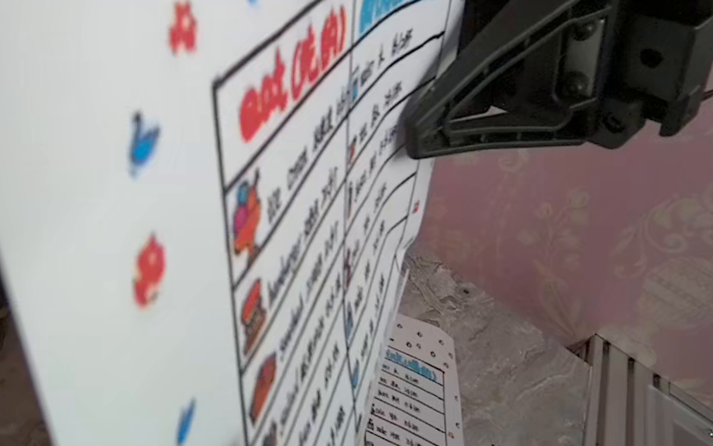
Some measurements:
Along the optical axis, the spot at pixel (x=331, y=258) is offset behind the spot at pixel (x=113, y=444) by 7 cm.
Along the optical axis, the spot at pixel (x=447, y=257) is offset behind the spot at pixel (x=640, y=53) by 68 cm.
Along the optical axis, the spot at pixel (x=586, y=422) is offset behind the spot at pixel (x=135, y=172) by 70 cm.
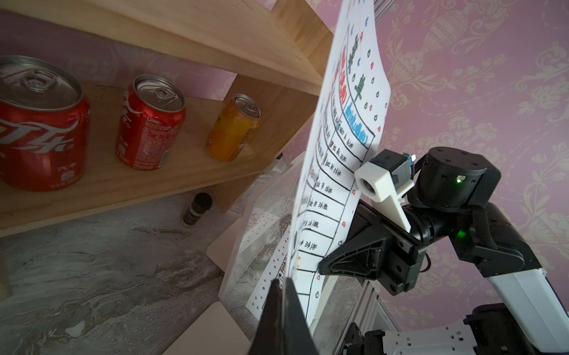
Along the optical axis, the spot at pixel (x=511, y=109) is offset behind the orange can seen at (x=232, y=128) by 19 cm.
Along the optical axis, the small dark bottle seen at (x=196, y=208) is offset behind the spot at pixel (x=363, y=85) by 28 cm.
